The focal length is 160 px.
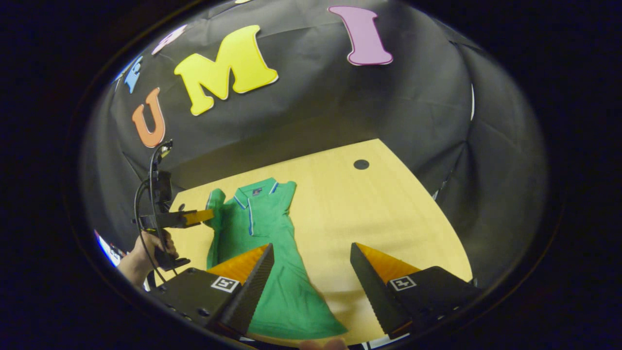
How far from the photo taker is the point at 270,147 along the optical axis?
0.56 metres

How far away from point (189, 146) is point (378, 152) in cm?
75.7

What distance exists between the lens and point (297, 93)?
15.84 inches

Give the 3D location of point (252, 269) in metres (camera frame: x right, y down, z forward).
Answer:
(-0.044, 0.077, 0.092)

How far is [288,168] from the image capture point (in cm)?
59.4

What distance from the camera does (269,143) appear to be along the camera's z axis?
544 millimetres

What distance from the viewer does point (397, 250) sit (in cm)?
27.9

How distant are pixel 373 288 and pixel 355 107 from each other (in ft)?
1.77

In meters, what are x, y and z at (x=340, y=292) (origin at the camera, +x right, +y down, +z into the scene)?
(0.061, 0.270, 0.238)

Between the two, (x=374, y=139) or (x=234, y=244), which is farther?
(x=374, y=139)

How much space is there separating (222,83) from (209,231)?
1.812ft

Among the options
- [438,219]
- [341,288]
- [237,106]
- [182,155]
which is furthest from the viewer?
[182,155]

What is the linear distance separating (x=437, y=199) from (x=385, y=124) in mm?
631

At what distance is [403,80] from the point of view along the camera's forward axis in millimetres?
352

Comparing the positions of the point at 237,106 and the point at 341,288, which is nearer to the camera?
the point at 341,288

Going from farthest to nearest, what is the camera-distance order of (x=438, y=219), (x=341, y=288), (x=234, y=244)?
(x=234, y=244), (x=438, y=219), (x=341, y=288)

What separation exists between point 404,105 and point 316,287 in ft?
2.20

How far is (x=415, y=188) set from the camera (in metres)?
0.39

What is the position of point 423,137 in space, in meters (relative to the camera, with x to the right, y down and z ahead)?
(0.445, -0.186, 0.479)

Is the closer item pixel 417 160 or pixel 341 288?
pixel 341 288

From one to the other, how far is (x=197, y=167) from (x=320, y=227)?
0.60m

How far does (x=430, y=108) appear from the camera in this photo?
15.46 inches

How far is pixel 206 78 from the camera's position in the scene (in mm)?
313
